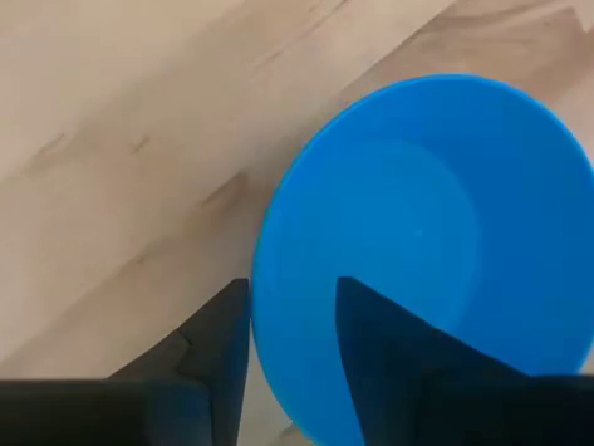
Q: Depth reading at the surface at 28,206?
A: ~12.3cm
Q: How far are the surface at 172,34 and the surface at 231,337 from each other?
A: ~10.9cm
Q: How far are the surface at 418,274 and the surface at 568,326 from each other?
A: ~4.8cm
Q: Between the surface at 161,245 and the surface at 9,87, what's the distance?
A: ~6.9cm
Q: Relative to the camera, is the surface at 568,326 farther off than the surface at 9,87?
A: yes
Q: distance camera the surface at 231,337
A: ~7.0cm
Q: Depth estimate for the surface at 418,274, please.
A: ~16.1cm
